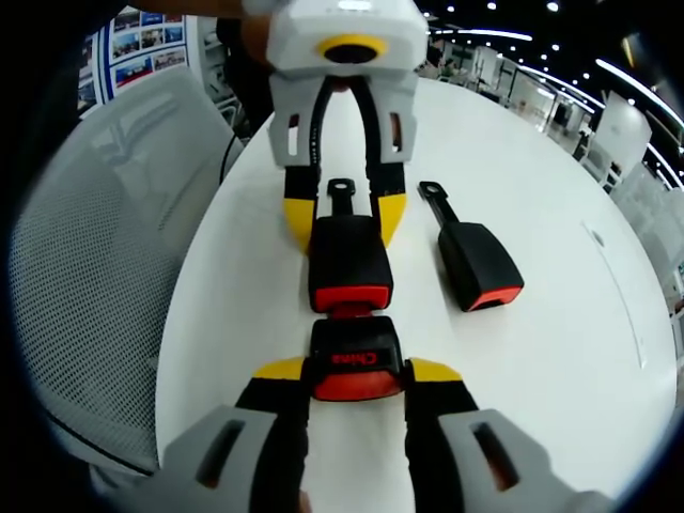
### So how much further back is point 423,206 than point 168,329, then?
87 millimeters

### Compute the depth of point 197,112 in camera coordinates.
201 millimeters

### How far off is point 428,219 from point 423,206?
19 millimeters

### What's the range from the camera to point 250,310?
144 millimeters

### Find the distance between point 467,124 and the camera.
430 millimeters

